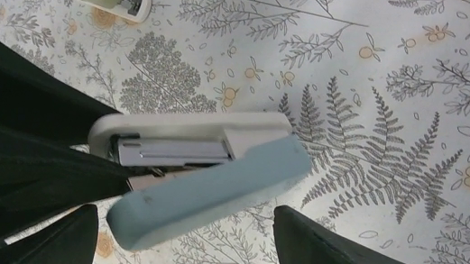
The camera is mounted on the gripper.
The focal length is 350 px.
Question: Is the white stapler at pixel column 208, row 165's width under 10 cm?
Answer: Yes.

